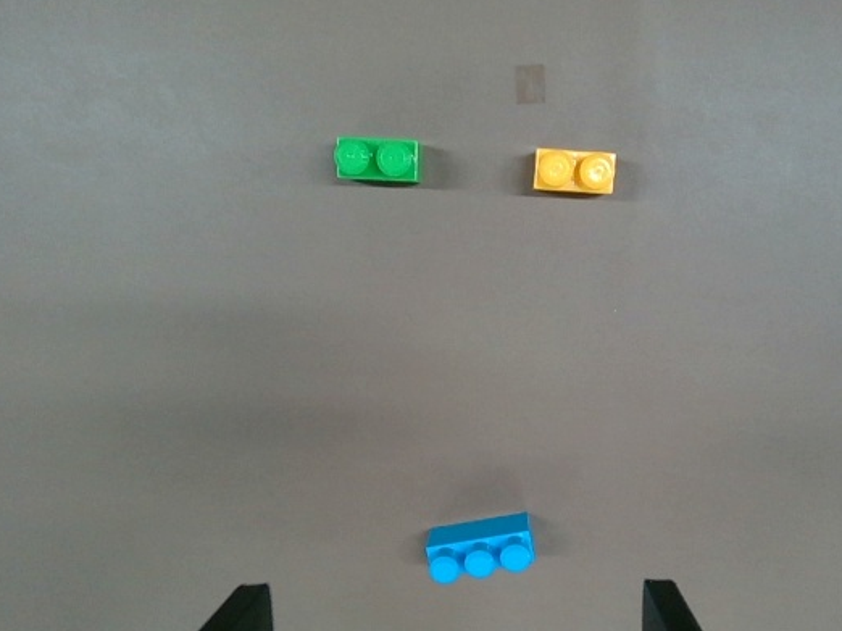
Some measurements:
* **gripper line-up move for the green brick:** left: 0.08 m and up: 0.18 m
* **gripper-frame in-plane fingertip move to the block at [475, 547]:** left: 0.01 m and down: 0.14 m
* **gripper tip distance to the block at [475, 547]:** 0.41 m
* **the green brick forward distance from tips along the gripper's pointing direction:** 0.32 m
